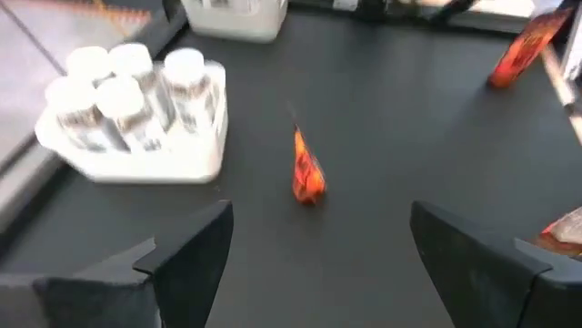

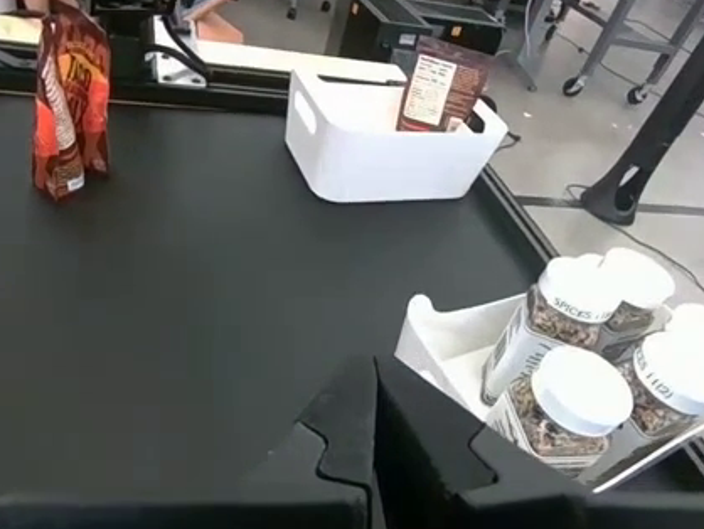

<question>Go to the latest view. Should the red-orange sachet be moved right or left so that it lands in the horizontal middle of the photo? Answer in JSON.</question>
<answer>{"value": "right"}</answer>
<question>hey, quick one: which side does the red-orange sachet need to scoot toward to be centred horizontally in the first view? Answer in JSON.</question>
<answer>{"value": "left"}</answer>
